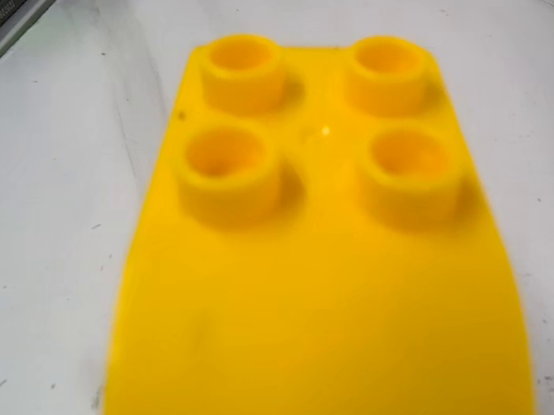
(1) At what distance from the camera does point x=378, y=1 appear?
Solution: 31.4cm
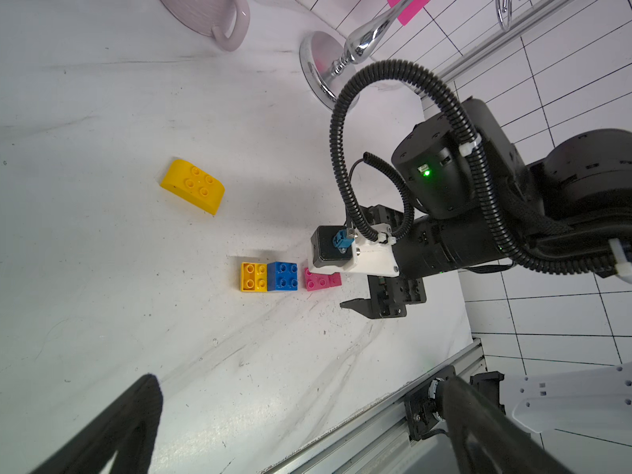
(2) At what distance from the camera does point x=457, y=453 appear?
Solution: 8.7cm
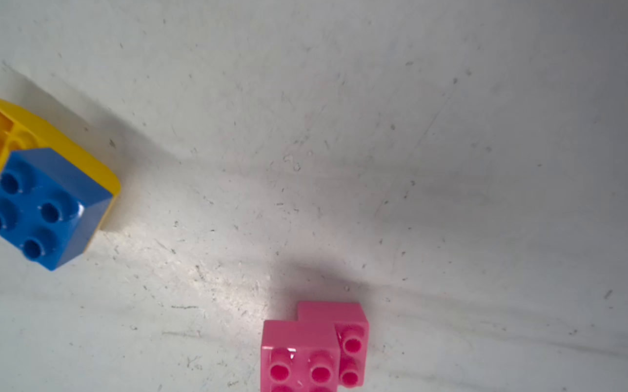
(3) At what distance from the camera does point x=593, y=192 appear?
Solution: 16.7cm
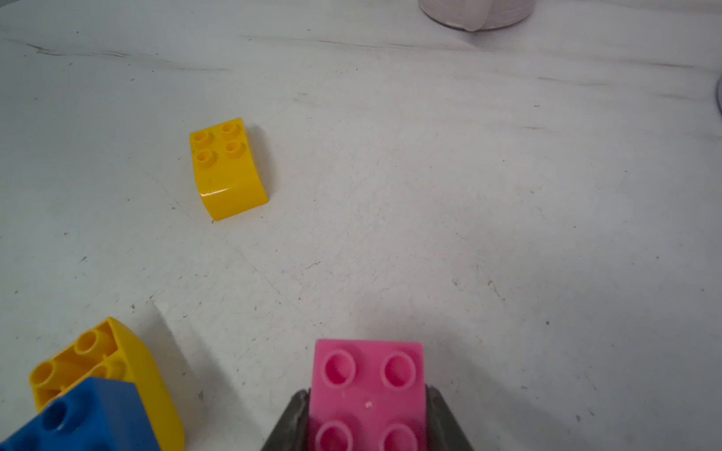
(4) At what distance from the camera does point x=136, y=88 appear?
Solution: 24.3cm
